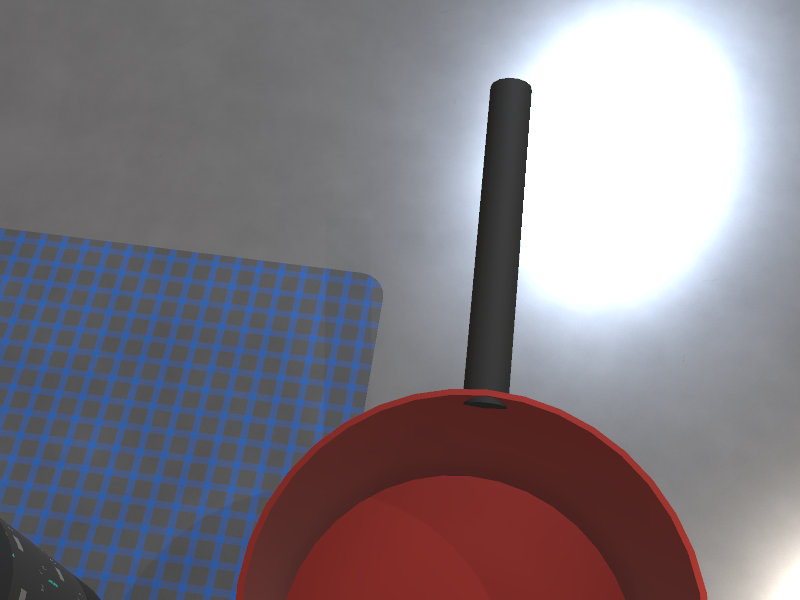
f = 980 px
What depth does the camera see pixel x=409, y=538 at?
Options: 53.6 centimeters | 27.5 centimeters
53.6 centimeters
Let me know the depth of pixel x=483, y=515.
Options: 341.4 centimeters | 100.1 centimeters | 184.9 centimeters | 54.2 centimeters
54.2 centimeters
Identify whichever of pixel x=344, y=165 and pixel x=523, y=440 lies farther from the camera.
Options: pixel x=344, y=165 | pixel x=523, y=440
pixel x=344, y=165
